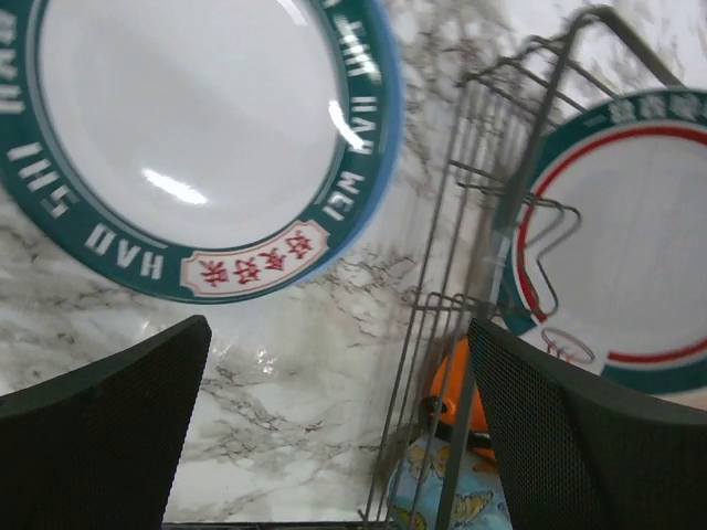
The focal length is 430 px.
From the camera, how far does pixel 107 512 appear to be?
9.0 cm

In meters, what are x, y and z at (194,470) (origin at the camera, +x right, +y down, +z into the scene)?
(-0.102, 0.127, 0.271)

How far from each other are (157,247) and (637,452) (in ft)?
0.658

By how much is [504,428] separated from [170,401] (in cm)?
9.1

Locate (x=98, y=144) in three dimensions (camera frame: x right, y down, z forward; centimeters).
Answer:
(-11.3, -5.5, 18.7)

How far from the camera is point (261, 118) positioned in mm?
243

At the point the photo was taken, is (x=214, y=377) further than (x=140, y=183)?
Yes

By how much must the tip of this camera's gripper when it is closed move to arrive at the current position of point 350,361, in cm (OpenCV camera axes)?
(0.2, 5.0, 17.7)

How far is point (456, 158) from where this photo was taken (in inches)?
13.58

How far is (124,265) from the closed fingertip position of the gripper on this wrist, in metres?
0.106

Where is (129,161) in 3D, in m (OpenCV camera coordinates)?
(-0.106, -0.051, 0.200)

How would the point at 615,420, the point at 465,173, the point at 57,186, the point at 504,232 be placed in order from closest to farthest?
1. the point at 615,420
2. the point at 57,186
3. the point at 504,232
4. the point at 465,173

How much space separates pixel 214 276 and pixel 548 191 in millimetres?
248

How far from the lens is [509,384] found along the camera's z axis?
111mm

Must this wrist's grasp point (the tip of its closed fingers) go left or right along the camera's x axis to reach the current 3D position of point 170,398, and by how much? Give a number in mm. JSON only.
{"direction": "left", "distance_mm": 45}

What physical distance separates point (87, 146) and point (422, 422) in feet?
0.941

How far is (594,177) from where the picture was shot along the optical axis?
0.986ft

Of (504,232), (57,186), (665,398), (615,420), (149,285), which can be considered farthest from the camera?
(665,398)

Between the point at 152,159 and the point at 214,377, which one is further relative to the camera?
the point at 214,377

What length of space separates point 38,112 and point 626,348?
33.7 cm

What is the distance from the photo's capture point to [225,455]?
0.281 metres

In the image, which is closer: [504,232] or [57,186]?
[57,186]

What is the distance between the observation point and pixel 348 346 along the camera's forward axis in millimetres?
322

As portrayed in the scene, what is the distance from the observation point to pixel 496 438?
0.398 ft

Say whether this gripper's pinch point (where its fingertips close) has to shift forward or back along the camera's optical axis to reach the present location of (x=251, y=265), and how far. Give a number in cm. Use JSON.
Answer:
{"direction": "forward", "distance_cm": 8.6}

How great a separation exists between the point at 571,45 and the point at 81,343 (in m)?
0.293

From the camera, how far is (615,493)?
0.217 ft
